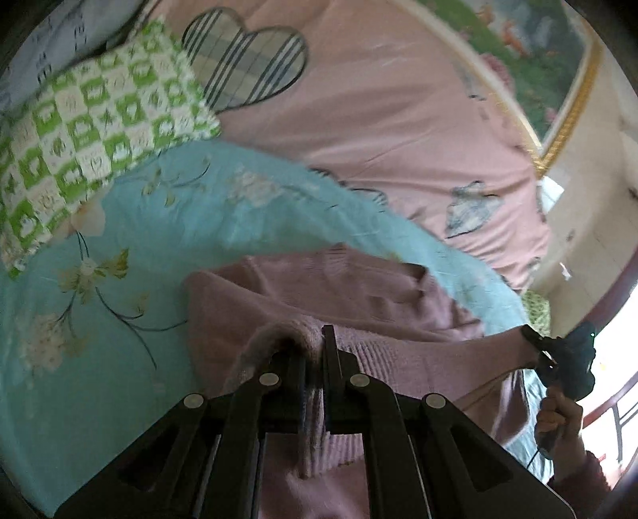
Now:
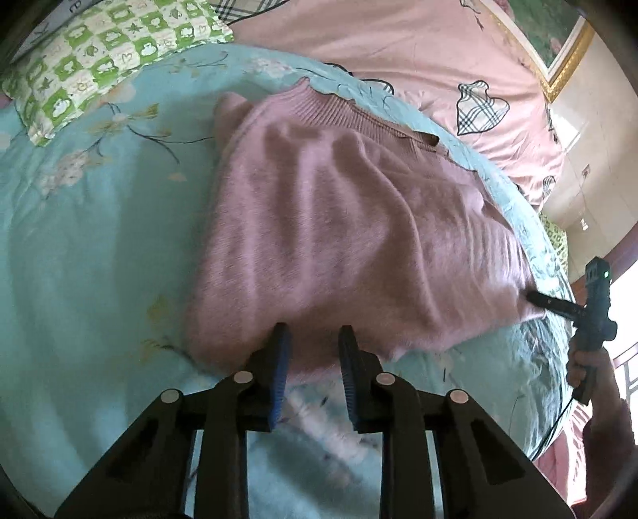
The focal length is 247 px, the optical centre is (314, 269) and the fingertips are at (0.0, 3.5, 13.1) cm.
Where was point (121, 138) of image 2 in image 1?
[92, 311]
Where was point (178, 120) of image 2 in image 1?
[151, 286]
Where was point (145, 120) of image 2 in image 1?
[114, 279]
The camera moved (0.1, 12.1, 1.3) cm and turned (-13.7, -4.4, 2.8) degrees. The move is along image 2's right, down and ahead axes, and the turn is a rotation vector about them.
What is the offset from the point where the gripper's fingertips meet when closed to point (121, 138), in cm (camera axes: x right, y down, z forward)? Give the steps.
Match in image 1: (92, 311)
Lens distortion: too large to triangulate
Estimated depth ≈ 14.1 cm
Right of the camera ≈ -16.6 cm
Down from the camera ≈ -11.3 cm
From the fingertips = (right, down, depth) - fingertips = (-16.6, -11.3, 14.1) - (0.0, 3.5, 13.1) = (-16.6, -14.8, 1.0) cm
Would closing now pinch that exact spot? no
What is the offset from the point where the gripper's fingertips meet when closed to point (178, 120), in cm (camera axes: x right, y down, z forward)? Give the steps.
Match in image 1: (151, 286)
Lens distortion: too large to triangulate
Estimated depth ≈ 17.7 cm
Right of the camera ≈ -12.9 cm
Down from the camera ≈ -14.2 cm
From the fingertips = (right, down, depth) - fingertips = (-12.9, -14.2, 17.7) - (0.0, 3.5, 13.1) = (-12.9, -17.7, 4.6) cm
Would closing now pinch that exact spot? no
